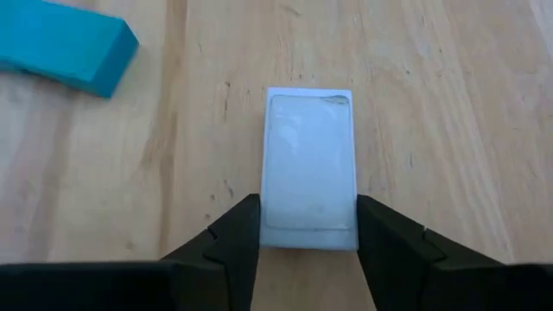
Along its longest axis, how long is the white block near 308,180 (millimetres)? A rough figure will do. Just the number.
59
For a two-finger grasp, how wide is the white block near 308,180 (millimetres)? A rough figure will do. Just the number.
33
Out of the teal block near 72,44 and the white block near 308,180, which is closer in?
white block
